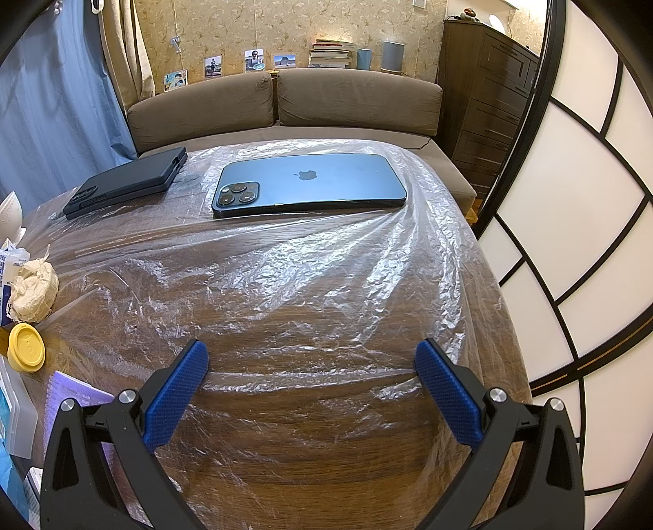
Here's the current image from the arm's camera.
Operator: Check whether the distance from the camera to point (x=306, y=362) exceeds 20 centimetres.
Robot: No.
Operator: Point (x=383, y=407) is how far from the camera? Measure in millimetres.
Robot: Its depth is about 99 millimetres.
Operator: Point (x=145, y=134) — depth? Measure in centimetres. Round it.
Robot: Close to 115 centimetres.
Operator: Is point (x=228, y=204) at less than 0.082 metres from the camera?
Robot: No.
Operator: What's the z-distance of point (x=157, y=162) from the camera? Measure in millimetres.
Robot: 198 millimetres, roughly.
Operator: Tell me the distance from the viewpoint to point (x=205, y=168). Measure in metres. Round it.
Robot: It's roughly 0.21 metres from the lens.
